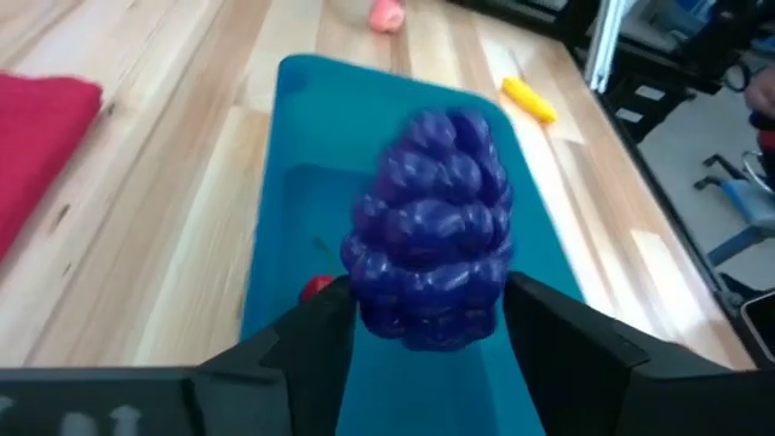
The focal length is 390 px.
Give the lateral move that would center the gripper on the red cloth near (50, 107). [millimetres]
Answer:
Maybe 187 millimetres to the left.
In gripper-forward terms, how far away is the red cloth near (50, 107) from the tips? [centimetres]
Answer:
11.2 centimetres or so.
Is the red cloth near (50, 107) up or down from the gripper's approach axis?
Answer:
Go up.
